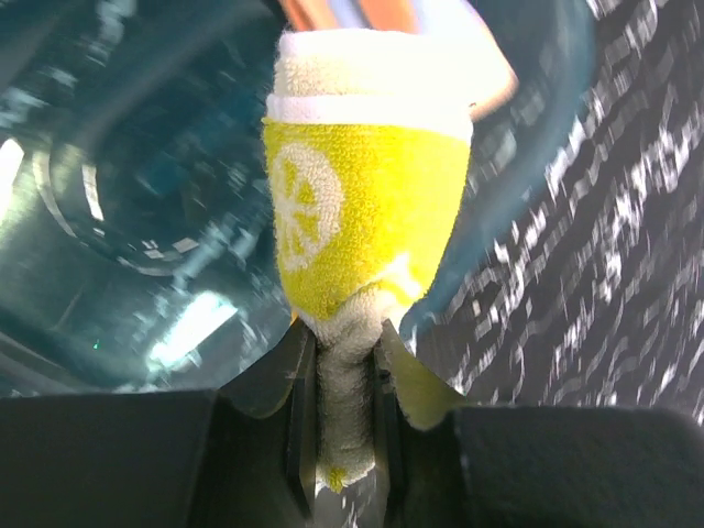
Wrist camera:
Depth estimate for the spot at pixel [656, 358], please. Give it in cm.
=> About 47.3 cm.
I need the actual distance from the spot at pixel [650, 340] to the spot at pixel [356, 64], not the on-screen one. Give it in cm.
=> Around 50.1 cm.
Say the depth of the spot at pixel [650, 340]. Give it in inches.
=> I'd say 18.2 in.
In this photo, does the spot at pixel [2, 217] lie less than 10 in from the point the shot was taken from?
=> Yes.
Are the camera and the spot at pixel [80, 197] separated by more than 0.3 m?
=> No.
